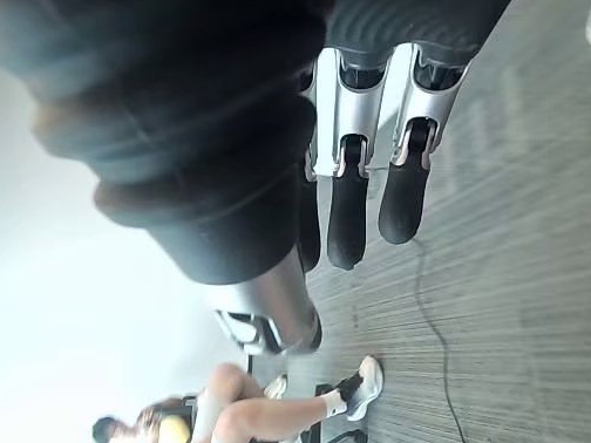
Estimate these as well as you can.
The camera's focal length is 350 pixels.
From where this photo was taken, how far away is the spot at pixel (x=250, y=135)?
7.9 centimeters
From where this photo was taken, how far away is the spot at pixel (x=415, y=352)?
110.5 centimeters
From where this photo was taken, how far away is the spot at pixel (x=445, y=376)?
99.0 centimeters
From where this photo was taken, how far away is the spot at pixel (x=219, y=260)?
9.7 centimeters
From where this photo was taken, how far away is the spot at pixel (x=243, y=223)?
9.0 centimeters
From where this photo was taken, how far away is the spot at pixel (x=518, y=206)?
82.6 centimeters
